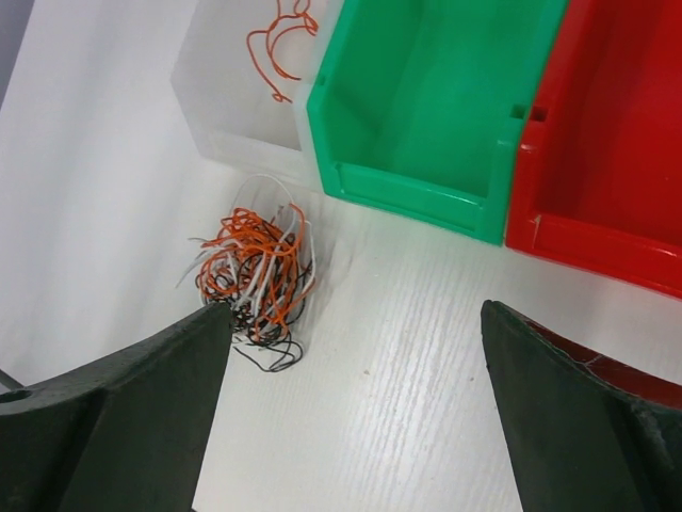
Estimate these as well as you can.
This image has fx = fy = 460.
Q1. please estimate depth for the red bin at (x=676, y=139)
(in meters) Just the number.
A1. 0.241

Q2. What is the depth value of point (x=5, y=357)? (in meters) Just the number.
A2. 0.496

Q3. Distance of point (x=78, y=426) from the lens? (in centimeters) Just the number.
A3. 7.1

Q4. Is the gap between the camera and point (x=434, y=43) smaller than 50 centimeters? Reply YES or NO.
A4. YES.

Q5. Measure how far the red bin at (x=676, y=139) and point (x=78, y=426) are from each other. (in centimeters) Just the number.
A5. 29.3

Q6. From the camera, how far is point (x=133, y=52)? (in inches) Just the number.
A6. 18.6

